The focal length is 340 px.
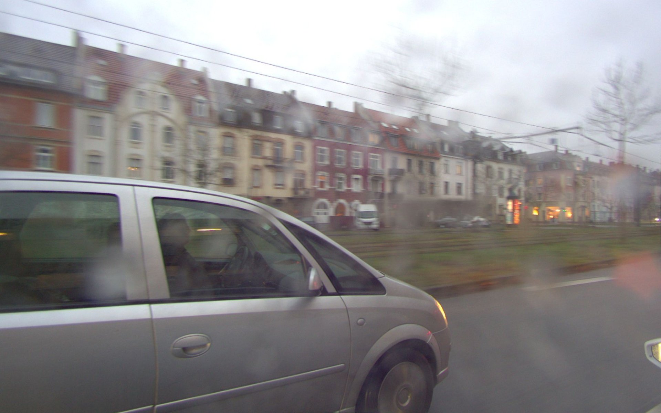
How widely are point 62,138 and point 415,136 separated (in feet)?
110

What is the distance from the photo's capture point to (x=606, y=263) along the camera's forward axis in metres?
9.93

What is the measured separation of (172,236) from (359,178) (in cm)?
4582

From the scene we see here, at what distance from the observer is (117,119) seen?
3132 centimetres

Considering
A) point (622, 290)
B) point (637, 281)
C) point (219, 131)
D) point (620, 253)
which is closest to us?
point (622, 290)

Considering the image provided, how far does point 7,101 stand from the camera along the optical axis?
1075 inches

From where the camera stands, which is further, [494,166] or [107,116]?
[494,166]

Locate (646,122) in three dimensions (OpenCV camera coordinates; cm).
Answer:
(1360, -362, 1470)

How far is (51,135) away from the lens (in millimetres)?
28763

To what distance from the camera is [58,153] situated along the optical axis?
1144 inches

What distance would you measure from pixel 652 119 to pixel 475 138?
533 inches

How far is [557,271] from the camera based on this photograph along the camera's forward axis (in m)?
8.43

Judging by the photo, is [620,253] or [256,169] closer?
[620,253]

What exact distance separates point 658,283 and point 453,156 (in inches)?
2035

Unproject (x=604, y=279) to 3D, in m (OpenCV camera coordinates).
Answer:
(6.11, 1.53, 7.64)

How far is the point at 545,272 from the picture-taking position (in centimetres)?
816

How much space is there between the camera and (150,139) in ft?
108

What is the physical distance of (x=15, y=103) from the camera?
27.6 meters

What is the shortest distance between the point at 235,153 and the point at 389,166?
22.4 meters

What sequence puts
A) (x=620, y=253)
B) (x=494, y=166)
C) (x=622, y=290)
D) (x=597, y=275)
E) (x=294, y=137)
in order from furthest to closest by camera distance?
(x=494, y=166)
(x=294, y=137)
(x=620, y=253)
(x=597, y=275)
(x=622, y=290)

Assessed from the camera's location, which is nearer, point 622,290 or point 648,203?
point 622,290

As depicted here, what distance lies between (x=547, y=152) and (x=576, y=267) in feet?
43.1

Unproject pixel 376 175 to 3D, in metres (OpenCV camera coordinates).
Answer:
(6.27, -4.59, 48.54)
